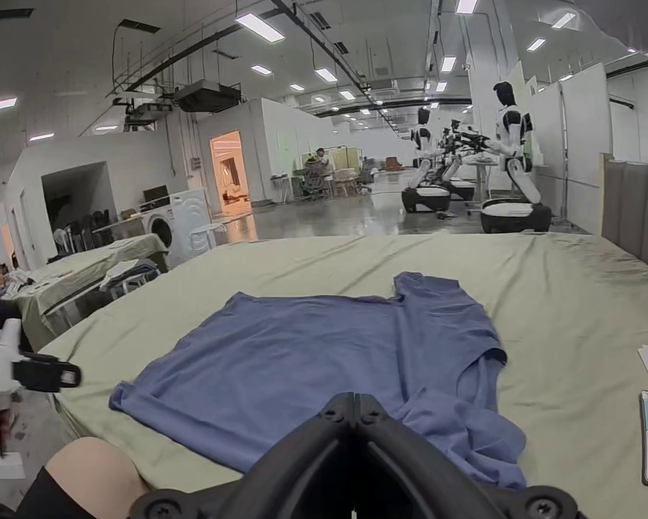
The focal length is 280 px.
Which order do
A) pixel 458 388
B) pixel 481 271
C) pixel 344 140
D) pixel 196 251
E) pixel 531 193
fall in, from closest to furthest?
pixel 458 388 < pixel 481 271 < pixel 531 193 < pixel 196 251 < pixel 344 140

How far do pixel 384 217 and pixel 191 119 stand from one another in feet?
22.689

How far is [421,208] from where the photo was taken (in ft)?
12.632

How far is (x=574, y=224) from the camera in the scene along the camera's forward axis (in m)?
2.315

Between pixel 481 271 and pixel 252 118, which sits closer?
pixel 481 271

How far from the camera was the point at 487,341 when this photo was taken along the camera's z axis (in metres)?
0.389

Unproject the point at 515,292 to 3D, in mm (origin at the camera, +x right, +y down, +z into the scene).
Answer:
(448, 72, 544)

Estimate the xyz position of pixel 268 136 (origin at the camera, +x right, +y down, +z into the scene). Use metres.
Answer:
(-1.582, -3.434, 7.226)

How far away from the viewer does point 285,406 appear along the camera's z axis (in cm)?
35.2

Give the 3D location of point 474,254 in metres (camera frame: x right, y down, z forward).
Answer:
(0.493, -0.024, 0.819)

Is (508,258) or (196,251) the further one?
(196,251)

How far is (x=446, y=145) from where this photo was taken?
3.507 metres

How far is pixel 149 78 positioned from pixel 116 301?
6.164 metres

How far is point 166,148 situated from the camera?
715.6 centimetres

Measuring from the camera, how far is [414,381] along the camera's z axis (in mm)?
360

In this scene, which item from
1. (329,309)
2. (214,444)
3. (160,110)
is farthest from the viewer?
(160,110)

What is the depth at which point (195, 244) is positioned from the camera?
8.501ft

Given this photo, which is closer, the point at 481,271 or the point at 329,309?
the point at 329,309

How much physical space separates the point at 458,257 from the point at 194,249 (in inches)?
99.82

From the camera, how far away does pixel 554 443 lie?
0.196m

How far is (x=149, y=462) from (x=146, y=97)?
784.0 cm

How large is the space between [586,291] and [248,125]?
8.212 meters

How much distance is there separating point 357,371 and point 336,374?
3.4 centimetres
